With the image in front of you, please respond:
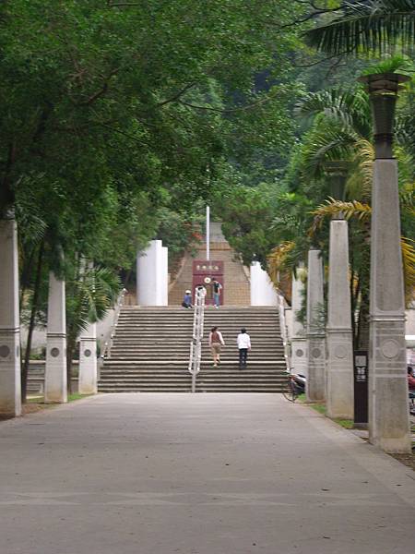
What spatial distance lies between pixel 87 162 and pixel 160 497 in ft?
31.5

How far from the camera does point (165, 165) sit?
71.8ft

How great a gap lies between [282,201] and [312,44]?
21.2 metres

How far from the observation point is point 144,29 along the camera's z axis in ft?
59.2

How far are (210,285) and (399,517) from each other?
59817 millimetres

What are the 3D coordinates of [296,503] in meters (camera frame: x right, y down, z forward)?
(0.81, 2.06, 10.98)

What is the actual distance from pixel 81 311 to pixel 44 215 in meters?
11.0

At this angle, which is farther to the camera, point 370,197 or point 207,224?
point 207,224

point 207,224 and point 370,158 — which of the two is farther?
point 207,224

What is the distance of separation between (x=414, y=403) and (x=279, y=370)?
16929mm

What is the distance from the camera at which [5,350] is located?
24875 millimetres

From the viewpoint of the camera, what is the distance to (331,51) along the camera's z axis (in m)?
15.0

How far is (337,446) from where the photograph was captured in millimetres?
17469

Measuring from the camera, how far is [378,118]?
57.0 ft

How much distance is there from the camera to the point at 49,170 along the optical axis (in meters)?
20.5

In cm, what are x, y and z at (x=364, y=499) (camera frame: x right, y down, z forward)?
(146, 207, 1123)

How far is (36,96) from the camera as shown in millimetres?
18797

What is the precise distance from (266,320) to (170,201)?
98.0ft

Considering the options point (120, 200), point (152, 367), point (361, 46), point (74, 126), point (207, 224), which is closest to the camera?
point (361, 46)

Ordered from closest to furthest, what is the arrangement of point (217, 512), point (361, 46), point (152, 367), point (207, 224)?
point (217, 512) < point (361, 46) < point (152, 367) < point (207, 224)

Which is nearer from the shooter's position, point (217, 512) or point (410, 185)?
point (217, 512)

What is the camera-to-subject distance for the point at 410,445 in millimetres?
16625

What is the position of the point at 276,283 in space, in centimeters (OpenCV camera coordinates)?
(258, 22, 4531)
